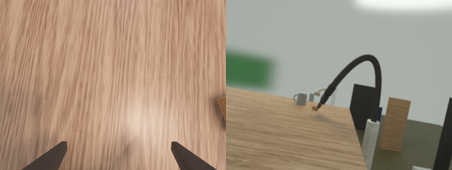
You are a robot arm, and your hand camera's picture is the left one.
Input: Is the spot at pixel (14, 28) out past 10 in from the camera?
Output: No
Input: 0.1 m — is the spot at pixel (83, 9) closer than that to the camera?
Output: No
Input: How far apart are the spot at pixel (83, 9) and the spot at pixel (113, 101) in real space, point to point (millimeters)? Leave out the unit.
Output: 83
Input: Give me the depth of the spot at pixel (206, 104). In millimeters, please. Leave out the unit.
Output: 146
